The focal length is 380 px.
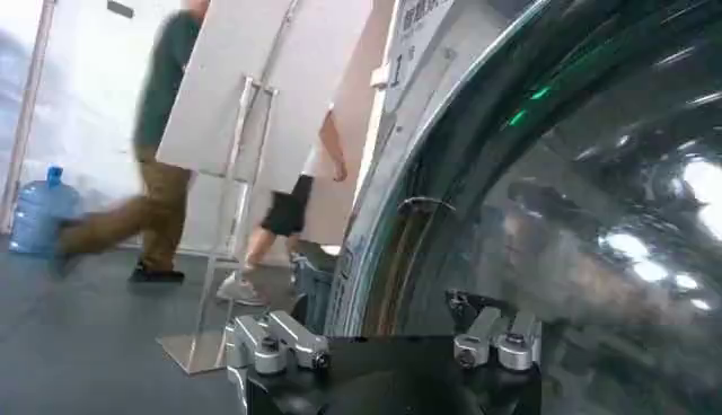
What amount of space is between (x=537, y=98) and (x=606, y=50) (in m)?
0.04

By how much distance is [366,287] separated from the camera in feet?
0.98

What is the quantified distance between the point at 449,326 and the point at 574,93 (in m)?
0.18

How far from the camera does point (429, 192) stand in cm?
28.1

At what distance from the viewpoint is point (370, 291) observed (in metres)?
0.30

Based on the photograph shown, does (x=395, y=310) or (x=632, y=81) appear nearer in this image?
(x=632, y=81)

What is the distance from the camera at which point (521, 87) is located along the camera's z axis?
233mm

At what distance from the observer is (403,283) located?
0.30 m

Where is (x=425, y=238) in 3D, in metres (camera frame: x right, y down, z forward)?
(0.047, 0.018, 0.292)

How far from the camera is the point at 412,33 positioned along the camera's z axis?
356mm

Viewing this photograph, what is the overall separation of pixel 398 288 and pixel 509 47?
0.19 meters

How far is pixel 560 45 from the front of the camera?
8.35 inches

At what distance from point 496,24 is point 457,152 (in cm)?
8.5

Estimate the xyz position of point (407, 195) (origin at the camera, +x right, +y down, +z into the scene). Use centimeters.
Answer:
(3.2, -1.5, 28.5)

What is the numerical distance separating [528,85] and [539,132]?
0.105 ft

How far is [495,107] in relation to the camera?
0.24m

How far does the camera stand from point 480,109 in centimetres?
24.7

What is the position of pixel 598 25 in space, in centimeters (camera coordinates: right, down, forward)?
(12.6, -10.2, 19.9)

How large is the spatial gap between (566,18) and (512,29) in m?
0.03
